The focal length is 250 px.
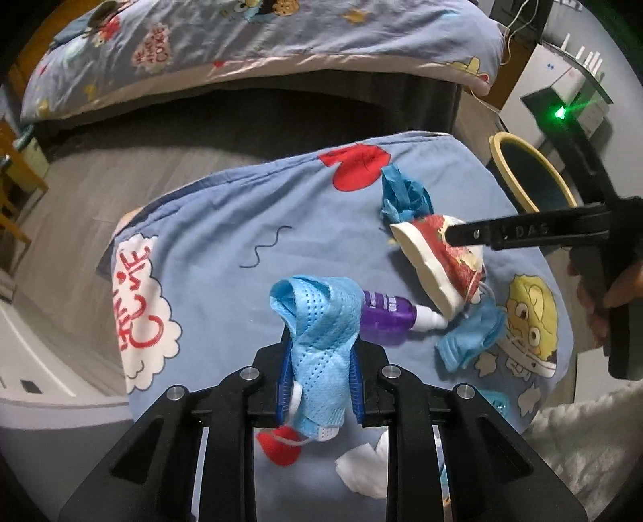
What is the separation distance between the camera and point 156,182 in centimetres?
52.4

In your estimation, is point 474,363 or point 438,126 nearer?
point 474,363

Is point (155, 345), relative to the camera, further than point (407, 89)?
No

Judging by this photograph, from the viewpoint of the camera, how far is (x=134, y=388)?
14.8 cm

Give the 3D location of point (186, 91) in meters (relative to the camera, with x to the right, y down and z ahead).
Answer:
(-0.377, -0.485, 0.485)

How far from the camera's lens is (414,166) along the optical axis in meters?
0.282

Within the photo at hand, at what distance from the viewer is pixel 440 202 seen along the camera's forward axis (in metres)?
0.266

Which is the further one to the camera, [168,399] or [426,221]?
[426,221]

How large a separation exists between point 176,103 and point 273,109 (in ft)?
1.381

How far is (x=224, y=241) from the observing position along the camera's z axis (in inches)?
8.52

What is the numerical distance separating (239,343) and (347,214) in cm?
15.7

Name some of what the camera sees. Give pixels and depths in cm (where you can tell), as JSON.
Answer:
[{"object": "bed", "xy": [249, 44]}, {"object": "light blue face mask", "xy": [318, 333], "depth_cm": 9.2}, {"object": "white tissue", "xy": [362, 470], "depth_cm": 14.2}, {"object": "blue cartoon cloth", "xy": [241, 209], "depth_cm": 22.4}]

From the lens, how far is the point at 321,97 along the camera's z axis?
0.712 m

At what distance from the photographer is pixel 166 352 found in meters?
0.169

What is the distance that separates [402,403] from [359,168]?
0.253 metres

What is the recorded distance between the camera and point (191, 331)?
18.1 cm

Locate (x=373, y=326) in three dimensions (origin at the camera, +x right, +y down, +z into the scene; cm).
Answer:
(4.0, 4.7, 18.4)

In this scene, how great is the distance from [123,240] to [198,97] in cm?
82.0
